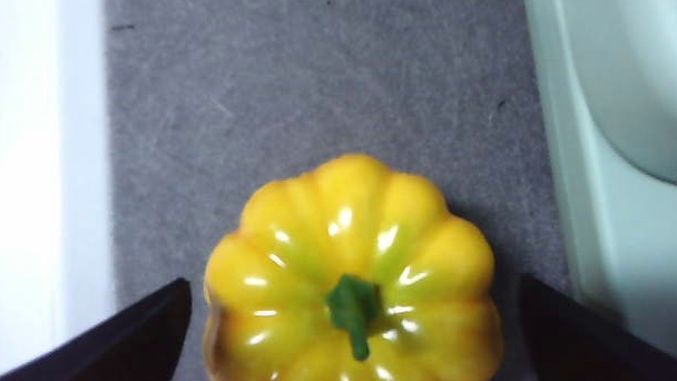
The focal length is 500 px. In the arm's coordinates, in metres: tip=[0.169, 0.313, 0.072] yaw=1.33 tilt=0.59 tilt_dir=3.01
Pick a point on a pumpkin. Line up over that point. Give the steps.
Pumpkin: pixel (354, 304)
Spot straight below the gripper: (358, 293)
Offset right in the image ≈ 0.000 m
Offset up in the image ≈ -0.002 m
Image right, in the arm's axes = (cos(yaw), sin(yaw)) = (cos(1.33), sin(1.33)) = (0.238, 0.971)
Image up, in the arm's axes = (-sin(yaw), cos(yaw)) = (-0.971, 0.238)
Move = offset right × image right + offset up × image up = 0.000 × (0.238, 0.971) + (-0.002) × (-0.971, 0.238) = (0.002, 0.000) m
New position = tip + move = (0.169, 0.313) + (0.002, 0.000) = (0.171, 0.313) m
Distance to move = √(0.002² + 0.000²) = 0.002 m
Lined up before the move (within 0.02 m)? 0.002 < 0.02, so yes
